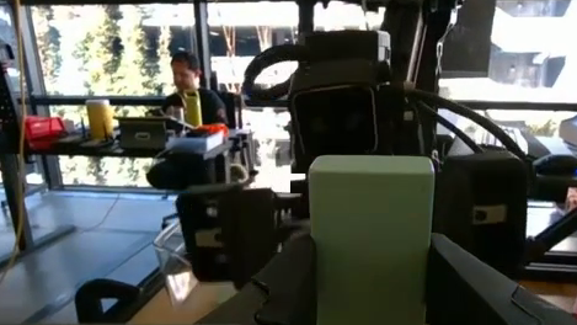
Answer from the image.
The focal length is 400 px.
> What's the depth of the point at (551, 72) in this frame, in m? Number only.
2.93
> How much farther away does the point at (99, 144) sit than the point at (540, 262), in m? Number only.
1.50
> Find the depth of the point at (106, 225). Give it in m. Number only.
3.12
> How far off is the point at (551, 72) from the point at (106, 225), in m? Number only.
3.62
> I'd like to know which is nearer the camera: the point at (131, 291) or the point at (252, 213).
point at (252, 213)
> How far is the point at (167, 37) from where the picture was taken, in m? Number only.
3.35
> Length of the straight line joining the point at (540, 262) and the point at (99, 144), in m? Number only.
2.02
